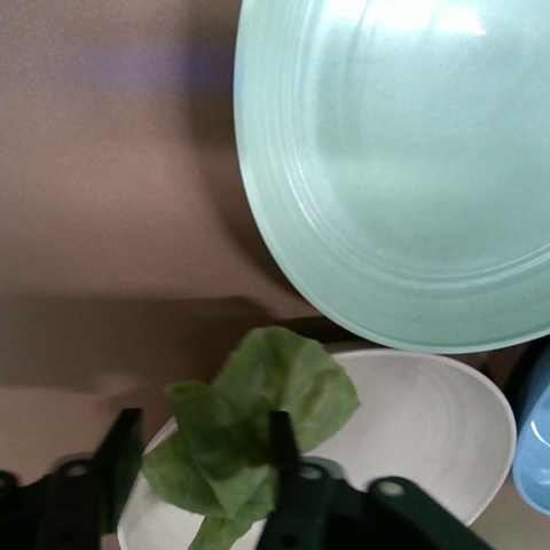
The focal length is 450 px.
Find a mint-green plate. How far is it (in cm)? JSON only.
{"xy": [416, 134], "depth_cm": 14.7}
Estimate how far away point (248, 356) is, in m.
0.146
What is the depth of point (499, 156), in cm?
15.7
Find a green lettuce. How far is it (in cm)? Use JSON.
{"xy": [210, 469], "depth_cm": 14.0}
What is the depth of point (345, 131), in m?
0.141
